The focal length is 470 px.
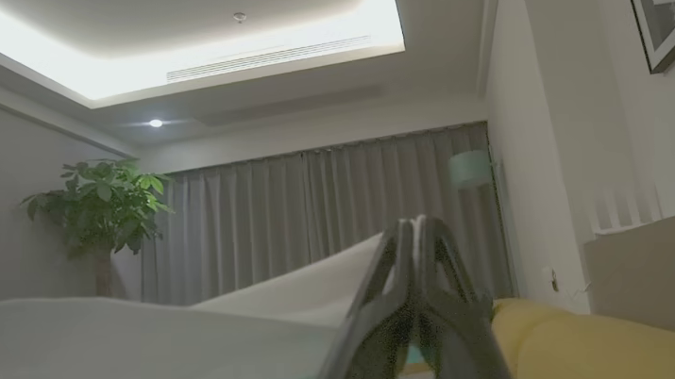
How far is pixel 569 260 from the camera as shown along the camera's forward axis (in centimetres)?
165.9

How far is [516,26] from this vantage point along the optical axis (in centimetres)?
201.9

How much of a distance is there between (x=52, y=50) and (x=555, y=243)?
2999 millimetres

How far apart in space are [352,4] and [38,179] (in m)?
2.336

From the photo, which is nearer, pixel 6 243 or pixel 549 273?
pixel 549 273

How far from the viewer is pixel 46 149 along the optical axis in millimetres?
3442

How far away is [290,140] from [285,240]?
834 millimetres

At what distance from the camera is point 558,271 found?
1.877 m

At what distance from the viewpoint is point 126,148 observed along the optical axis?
13.760 feet

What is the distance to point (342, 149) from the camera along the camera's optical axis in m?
3.912

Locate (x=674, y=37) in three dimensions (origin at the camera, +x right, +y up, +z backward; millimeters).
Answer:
(906, 417, -1131)

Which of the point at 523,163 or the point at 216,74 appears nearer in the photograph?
the point at 523,163

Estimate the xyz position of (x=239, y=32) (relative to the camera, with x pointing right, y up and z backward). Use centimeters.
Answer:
(-57.3, 93.6, -291.2)

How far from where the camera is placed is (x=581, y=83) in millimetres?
1654

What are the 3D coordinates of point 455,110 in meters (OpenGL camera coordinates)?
(0.955, 0.642, -3.696)

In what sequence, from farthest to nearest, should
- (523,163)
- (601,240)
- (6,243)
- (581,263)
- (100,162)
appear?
(100,162) > (6,243) > (523,163) > (581,263) > (601,240)

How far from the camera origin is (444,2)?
2.624 meters

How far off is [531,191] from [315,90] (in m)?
1.918

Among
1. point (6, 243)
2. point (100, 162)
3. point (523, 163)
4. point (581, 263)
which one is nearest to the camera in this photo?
point (581, 263)

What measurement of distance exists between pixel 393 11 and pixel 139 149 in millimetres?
2640

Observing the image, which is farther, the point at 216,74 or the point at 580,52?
the point at 216,74

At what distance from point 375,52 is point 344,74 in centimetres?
36.5

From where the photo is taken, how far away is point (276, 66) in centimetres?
316.1
